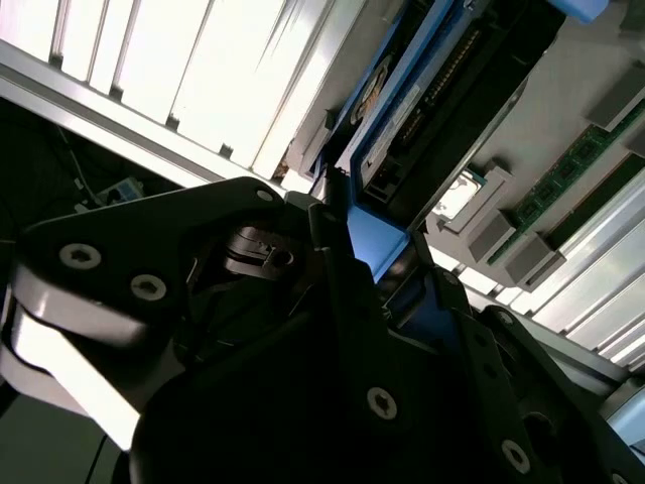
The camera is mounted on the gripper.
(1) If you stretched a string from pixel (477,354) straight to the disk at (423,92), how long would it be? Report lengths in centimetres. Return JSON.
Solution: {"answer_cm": 7.6}
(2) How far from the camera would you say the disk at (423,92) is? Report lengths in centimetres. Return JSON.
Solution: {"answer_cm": 11.9}
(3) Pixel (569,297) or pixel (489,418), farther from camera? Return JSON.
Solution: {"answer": "pixel (569,297)"}
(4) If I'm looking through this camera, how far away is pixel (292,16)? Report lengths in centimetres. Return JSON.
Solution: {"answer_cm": 23.0}
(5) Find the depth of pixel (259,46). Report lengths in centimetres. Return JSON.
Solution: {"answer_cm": 23.9}
